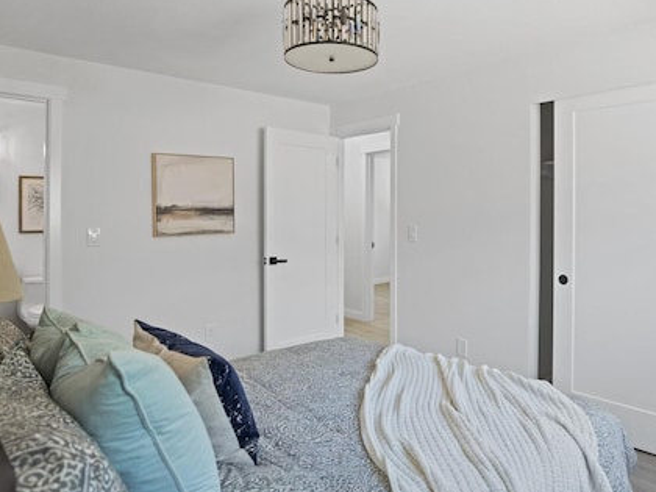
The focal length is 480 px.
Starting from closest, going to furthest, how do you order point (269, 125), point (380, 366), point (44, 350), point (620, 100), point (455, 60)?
point (44, 350)
point (380, 366)
point (620, 100)
point (455, 60)
point (269, 125)

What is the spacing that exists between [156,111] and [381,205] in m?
4.40

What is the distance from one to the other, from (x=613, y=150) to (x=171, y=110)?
3.17 m

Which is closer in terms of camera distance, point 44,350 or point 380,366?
point 44,350

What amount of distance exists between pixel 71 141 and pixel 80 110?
230mm

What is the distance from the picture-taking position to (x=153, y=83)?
12.5ft

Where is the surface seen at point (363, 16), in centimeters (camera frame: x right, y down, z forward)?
(15, -98, 201)

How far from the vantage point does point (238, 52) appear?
3.24m

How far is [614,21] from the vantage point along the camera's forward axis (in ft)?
8.02

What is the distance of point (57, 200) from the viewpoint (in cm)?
347

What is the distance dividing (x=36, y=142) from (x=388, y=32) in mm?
3701

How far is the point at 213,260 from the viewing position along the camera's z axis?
4.15m

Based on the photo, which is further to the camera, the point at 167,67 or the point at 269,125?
the point at 269,125

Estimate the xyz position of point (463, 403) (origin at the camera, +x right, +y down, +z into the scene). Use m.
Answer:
(0.49, 0.56, 1.71)

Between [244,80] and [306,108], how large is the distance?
82cm

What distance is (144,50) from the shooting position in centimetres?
327

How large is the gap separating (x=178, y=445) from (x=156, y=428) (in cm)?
6

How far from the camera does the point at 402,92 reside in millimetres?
3899

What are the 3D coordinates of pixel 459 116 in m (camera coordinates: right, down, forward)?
(0.99, -0.96, 3.46)

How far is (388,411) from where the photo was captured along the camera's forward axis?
5.64ft

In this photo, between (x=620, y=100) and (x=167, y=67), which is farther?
(x=167, y=67)

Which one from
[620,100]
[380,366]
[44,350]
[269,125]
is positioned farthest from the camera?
[269,125]

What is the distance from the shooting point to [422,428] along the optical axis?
5.15 ft
